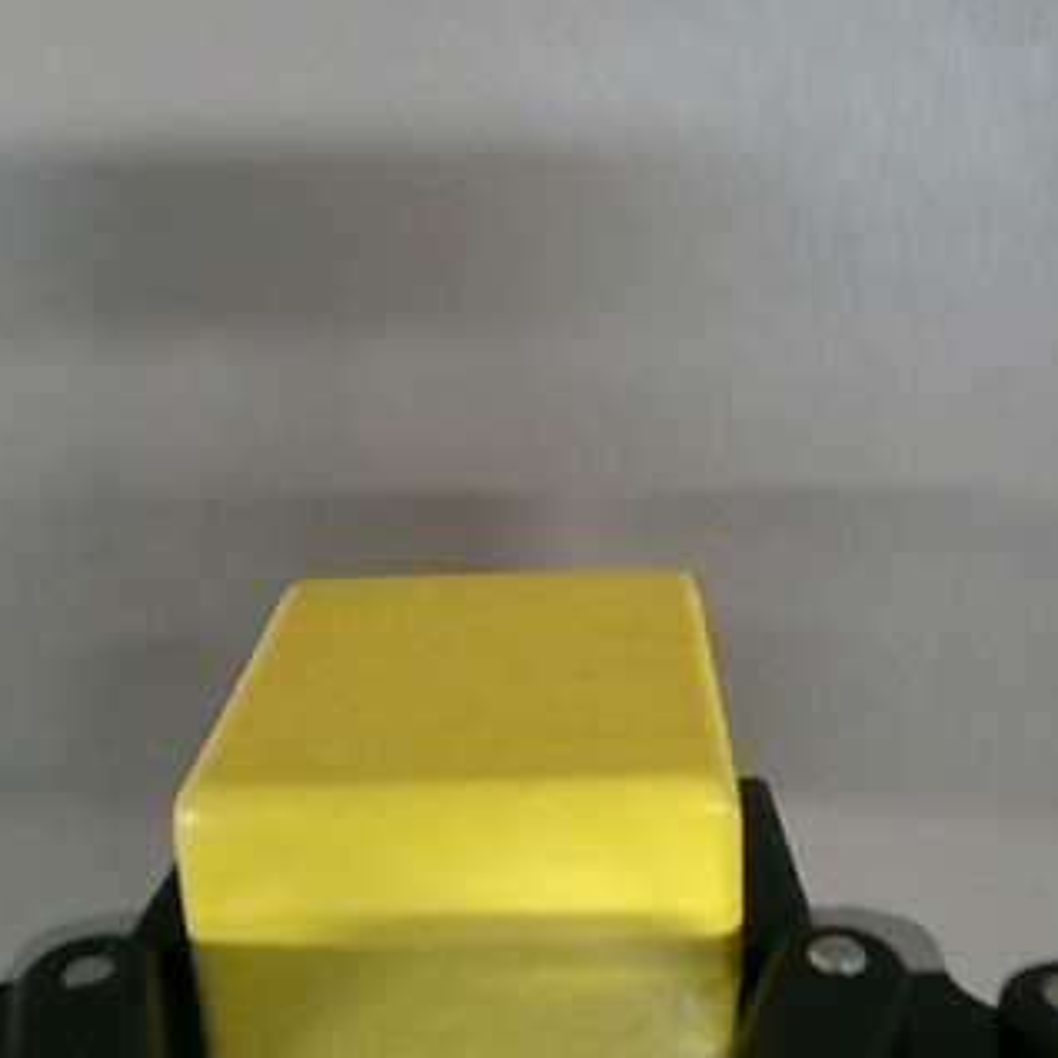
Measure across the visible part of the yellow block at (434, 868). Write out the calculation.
Real span ≈ 5.1 cm
Edge pixels: (181, 868), (740, 868)
Span in pixels = 740 - 181 = 559 px
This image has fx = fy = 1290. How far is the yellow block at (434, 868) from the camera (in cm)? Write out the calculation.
Depth = focal length * real span / span in pixels = 1290 * 5.1 / 559 = 11.8 cm
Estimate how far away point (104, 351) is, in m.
0.21
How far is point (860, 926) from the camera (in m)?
0.12
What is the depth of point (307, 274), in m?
0.21
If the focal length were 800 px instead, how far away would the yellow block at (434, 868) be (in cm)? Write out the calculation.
Depth = focal length * real span / span in pixels = 800 * 5.1 / 559 = 7.3 cm
